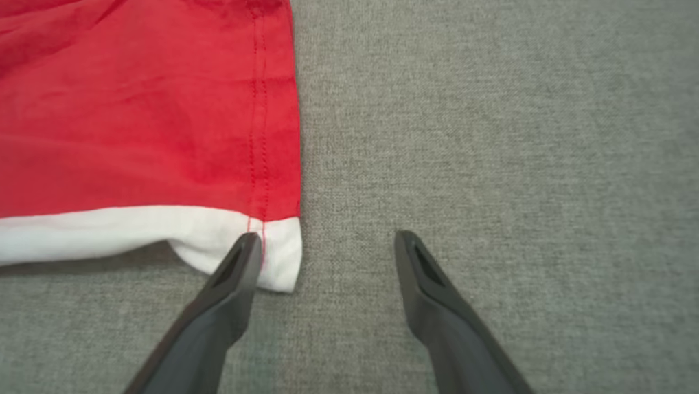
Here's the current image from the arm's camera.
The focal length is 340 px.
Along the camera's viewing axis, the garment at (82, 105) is 0.14 meters out.
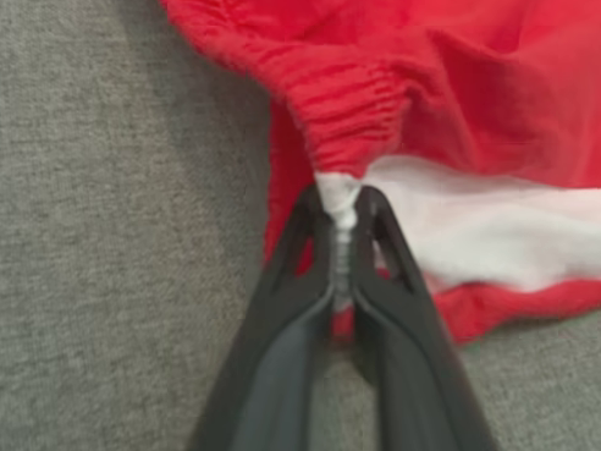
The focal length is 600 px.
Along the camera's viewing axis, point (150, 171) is 0.11 meters out.
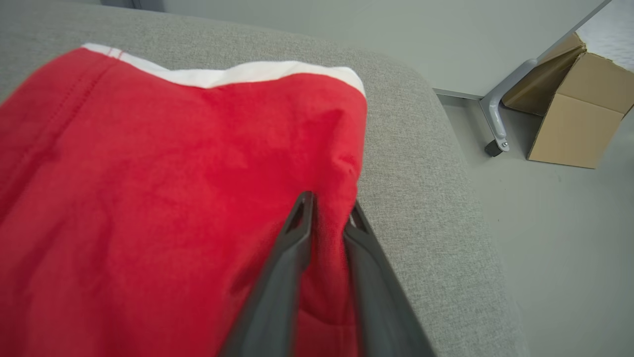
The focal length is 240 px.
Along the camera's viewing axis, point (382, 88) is 0.20 meters out.
